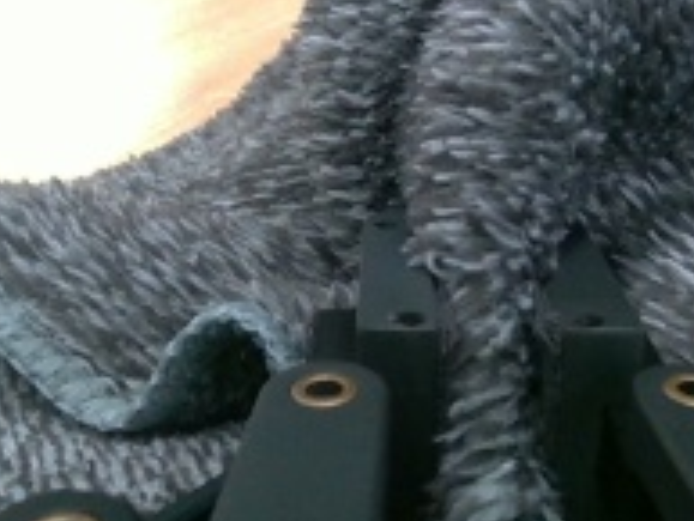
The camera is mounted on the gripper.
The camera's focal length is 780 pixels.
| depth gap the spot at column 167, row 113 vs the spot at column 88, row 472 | 15.8 cm |
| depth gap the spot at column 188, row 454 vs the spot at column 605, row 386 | 3.6 cm |
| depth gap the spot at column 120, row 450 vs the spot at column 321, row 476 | 5.6 cm |
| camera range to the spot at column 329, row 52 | 13.9 cm |
